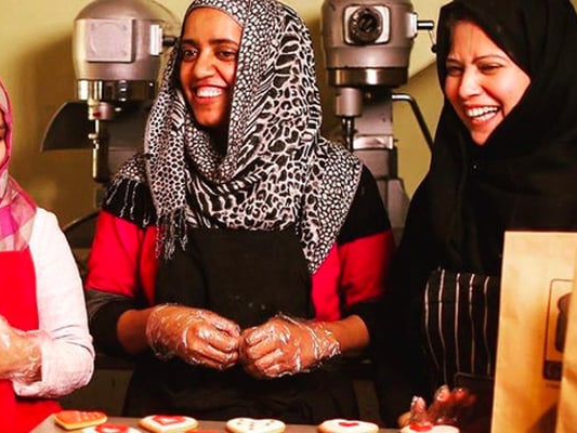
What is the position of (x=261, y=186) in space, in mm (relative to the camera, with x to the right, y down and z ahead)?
(-50, -55, 1992)

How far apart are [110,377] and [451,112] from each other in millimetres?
1246

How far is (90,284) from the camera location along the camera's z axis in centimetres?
209

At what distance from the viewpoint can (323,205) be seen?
2031mm

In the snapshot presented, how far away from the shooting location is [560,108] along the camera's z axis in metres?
1.73

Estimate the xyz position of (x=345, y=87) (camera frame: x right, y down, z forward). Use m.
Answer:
(0.13, -0.28, 2.33)

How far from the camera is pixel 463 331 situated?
1.79 metres

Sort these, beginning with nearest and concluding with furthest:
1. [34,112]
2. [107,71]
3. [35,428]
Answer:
[35,428]
[107,71]
[34,112]

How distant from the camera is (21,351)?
66.1 inches

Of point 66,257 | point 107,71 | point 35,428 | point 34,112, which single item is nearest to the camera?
point 35,428

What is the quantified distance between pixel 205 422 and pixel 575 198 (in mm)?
676

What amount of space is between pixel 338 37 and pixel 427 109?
48 cm

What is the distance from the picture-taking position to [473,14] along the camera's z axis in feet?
5.76

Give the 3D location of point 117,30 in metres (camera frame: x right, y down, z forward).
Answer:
(-0.37, -0.41, 2.34)

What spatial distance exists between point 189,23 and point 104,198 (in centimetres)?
39

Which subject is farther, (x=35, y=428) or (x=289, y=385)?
(x=289, y=385)

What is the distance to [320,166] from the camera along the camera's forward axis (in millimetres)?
2057

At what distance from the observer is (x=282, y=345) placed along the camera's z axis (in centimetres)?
185

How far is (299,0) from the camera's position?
267 cm

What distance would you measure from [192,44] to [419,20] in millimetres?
738

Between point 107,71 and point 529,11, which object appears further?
point 107,71

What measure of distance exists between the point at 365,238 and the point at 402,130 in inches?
27.9

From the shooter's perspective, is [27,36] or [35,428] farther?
[27,36]
